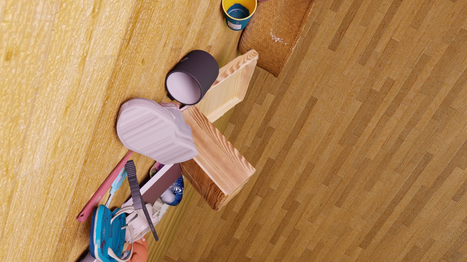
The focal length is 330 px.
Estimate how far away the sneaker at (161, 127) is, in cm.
58.8
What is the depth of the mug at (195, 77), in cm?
67.5
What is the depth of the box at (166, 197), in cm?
120.7
